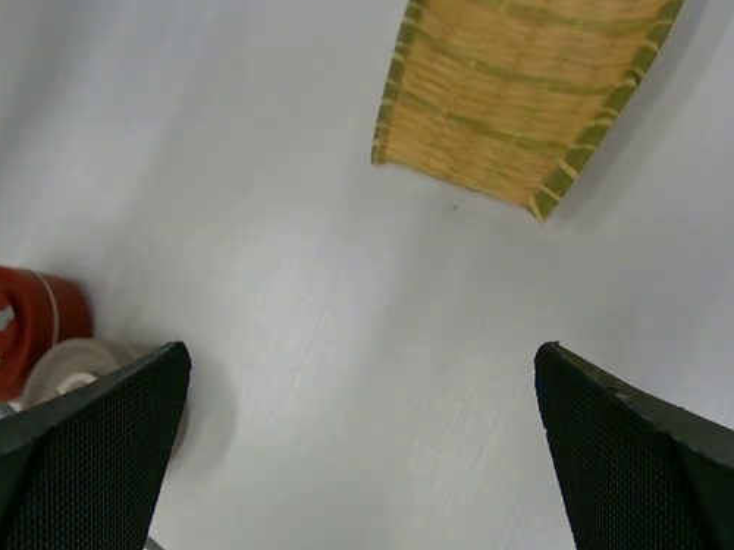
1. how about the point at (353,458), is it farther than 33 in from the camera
Nope
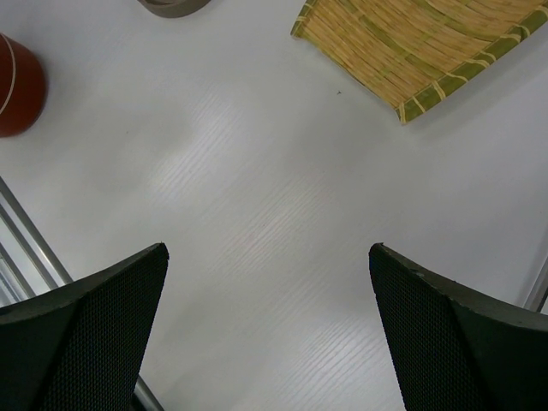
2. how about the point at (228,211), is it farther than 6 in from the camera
Yep
